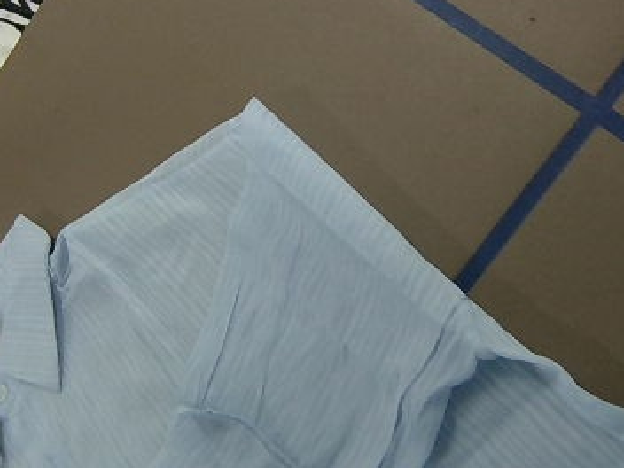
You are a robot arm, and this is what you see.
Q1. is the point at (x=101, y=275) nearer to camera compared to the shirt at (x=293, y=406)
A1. no

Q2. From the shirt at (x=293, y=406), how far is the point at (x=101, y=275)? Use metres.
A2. Estimated: 0.168 m.

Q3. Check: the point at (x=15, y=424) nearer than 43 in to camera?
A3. yes

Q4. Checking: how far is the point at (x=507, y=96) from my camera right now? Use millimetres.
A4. That's 418 mm.

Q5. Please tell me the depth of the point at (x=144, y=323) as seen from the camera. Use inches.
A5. 20.4 in from the camera.

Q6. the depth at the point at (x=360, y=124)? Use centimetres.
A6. 46.1 cm from the camera.

